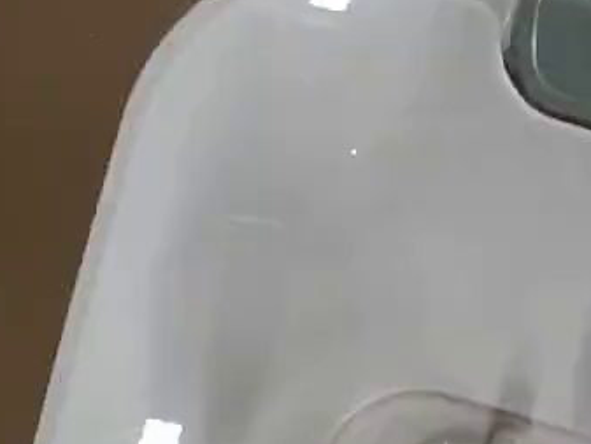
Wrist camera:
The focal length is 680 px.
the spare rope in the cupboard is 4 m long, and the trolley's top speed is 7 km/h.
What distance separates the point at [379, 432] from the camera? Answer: 17.4 cm
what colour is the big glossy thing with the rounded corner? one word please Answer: white
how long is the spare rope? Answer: the spare rope is 4 m long.
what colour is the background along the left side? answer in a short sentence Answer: the background along the left side is brown.
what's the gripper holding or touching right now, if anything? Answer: you can't tell from this view whether the gripper is holding or touching anything.
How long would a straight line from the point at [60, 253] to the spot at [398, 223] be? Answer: 21.7 cm
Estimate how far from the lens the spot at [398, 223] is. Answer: 16.9 cm
